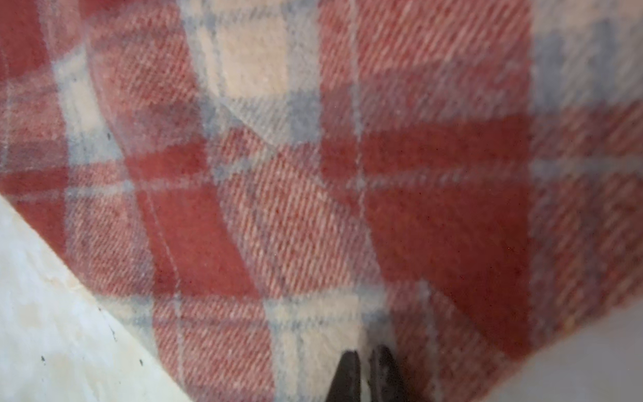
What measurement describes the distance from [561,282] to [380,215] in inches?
1.75

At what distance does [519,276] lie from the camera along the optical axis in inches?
3.08

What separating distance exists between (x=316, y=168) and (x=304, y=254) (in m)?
0.025

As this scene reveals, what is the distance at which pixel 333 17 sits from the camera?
0.265 ft

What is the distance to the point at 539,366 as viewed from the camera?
85 mm

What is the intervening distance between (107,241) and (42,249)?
7.2 centimetres

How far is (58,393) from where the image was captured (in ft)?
0.729

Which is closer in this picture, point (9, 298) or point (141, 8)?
point (141, 8)

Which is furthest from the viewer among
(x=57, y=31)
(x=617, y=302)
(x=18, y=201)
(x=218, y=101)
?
(x=18, y=201)

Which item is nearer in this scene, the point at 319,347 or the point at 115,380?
the point at 319,347

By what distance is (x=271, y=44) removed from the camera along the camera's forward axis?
0.091m

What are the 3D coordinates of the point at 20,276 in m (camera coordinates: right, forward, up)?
(-0.163, 0.218, -0.037)

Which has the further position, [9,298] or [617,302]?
[9,298]

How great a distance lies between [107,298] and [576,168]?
6.75 inches

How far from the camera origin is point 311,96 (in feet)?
0.296

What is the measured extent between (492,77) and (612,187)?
0.032 meters

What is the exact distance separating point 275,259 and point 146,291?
0.066 metres

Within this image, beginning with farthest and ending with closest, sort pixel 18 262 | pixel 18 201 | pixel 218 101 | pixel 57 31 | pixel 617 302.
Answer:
pixel 18 262
pixel 18 201
pixel 57 31
pixel 218 101
pixel 617 302

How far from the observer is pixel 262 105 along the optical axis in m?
0.098

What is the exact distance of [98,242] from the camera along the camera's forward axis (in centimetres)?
15.5

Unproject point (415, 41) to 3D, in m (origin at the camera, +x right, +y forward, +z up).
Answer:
(0.021, 0.072, 0.033)

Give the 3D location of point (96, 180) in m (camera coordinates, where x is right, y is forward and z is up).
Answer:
(-0.086, 0.148, 0.009)

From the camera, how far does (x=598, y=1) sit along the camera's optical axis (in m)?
0.055
